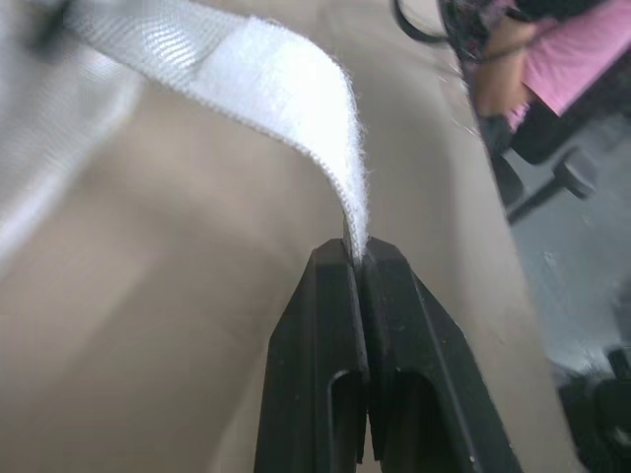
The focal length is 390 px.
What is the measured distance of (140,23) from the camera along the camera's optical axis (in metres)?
0.068

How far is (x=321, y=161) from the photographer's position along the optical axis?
7.4 centimetres

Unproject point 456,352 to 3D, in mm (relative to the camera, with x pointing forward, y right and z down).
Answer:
(62, 23, 19)

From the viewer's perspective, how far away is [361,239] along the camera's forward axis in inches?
3.18

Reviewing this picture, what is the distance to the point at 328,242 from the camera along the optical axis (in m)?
0.084

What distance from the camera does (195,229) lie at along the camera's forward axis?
0.124 metres

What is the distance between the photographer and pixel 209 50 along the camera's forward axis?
0.068 m

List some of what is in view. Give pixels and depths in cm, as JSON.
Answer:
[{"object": "strap", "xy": [256, 79], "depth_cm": 7.0}]

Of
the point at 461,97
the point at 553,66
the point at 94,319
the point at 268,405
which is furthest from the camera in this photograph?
the point at 553,66

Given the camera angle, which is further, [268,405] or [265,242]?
[265,242]

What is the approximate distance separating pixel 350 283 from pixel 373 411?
22 millimetres

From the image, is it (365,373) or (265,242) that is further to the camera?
(265,242)

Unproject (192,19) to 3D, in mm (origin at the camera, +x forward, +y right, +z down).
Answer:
(69, -22, -39)

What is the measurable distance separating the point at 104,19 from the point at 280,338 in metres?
0.064

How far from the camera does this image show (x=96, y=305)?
101mm

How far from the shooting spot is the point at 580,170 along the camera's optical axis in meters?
0.931

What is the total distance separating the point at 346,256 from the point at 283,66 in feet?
0.126
